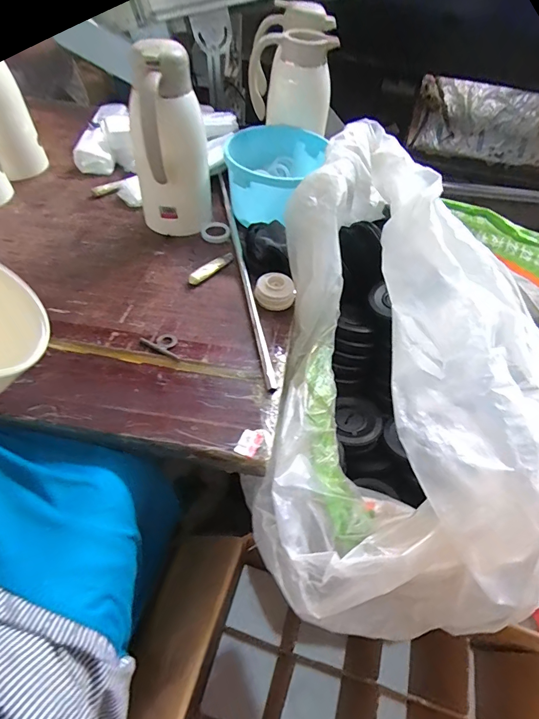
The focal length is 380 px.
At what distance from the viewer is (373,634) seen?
430 mm

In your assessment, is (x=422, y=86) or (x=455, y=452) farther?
(x=422, y=86)

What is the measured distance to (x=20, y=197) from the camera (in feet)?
2.186

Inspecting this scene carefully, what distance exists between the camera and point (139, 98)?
50.3 cm

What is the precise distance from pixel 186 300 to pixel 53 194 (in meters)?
0.289

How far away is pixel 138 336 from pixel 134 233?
0.221 metres

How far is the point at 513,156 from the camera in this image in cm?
178.1

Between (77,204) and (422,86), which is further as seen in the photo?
(422,86)

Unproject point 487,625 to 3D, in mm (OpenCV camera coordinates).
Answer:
(231, 281, 398)

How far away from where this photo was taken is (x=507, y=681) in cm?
60.6

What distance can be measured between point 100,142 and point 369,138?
466 millimetres

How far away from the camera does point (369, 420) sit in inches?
28.72

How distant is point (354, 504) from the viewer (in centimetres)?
48.8

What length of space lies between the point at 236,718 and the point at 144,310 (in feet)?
2.209

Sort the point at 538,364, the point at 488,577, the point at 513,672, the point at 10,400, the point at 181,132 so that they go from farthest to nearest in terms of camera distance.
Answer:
the point at 513,672, the point at 181,132, the point at 10,400, the point at 538,364, the point at 488,577

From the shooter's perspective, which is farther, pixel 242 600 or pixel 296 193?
pixel 242 600

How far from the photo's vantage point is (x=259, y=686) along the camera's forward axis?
634mm

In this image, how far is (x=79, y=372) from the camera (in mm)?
520

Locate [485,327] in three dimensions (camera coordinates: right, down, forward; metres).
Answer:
(0.246, -0.037, 0.428)

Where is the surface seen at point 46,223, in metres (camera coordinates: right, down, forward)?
(-0.381, -0.231, 0.643)

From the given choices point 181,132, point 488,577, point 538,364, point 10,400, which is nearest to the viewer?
point 488,577

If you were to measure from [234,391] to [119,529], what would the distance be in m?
0.224

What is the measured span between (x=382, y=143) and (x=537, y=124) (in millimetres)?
1749
